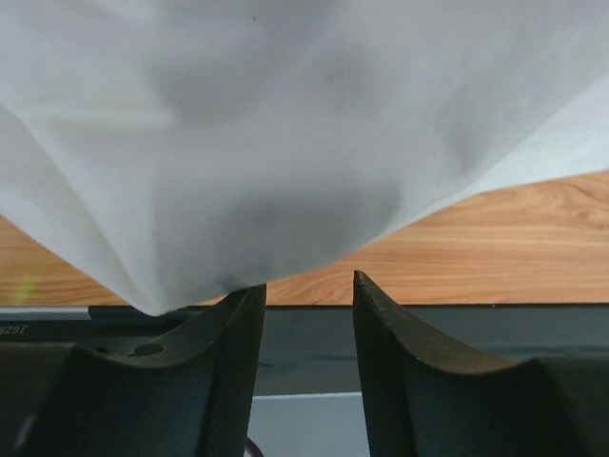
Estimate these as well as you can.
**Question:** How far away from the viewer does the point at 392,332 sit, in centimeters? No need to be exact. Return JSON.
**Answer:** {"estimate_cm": 9}

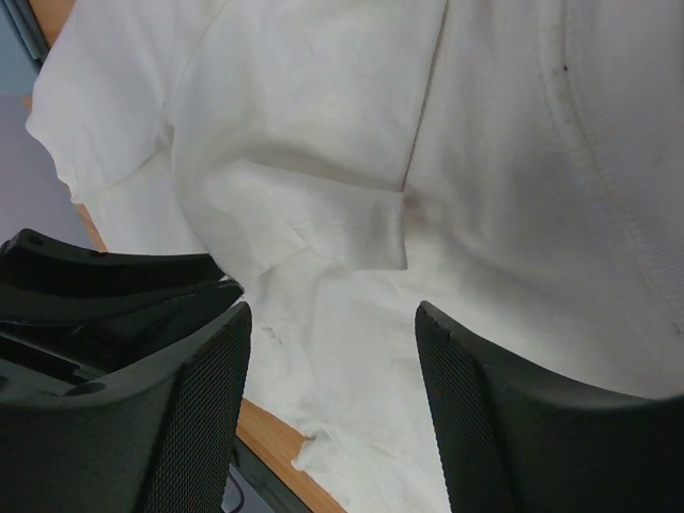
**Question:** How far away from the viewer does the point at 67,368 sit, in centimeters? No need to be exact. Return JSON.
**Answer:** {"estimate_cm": 22}

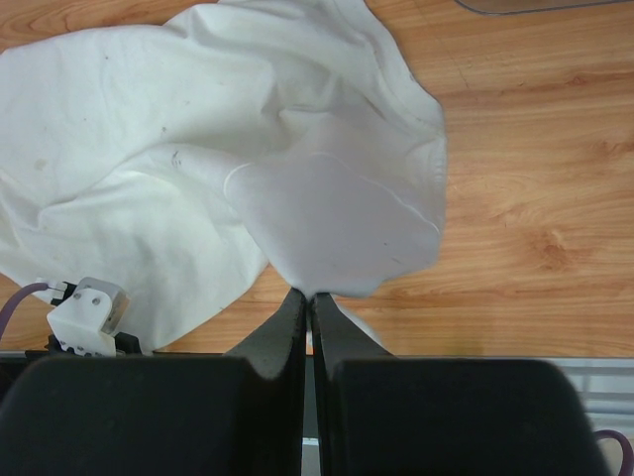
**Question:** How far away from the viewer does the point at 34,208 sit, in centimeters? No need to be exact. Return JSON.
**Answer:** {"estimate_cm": 44}

